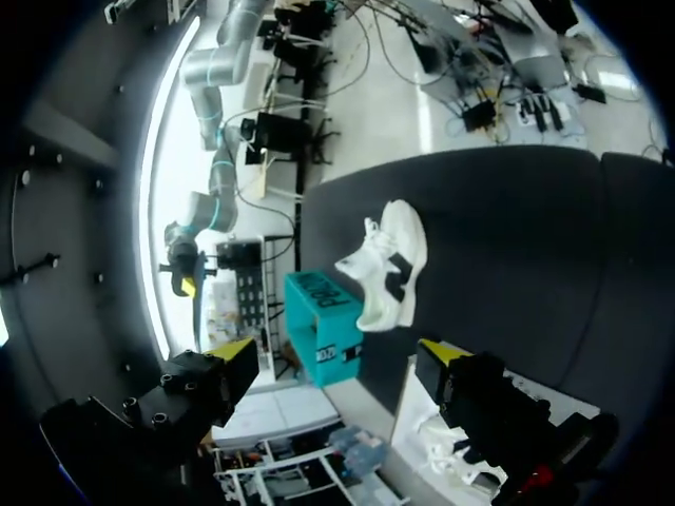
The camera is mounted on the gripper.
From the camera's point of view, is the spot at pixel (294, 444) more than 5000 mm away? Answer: no
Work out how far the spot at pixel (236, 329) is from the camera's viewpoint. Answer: 326.7 cm
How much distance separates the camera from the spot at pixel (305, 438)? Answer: 232.1 cm
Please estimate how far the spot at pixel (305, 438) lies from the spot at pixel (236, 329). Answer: 202.4 cm
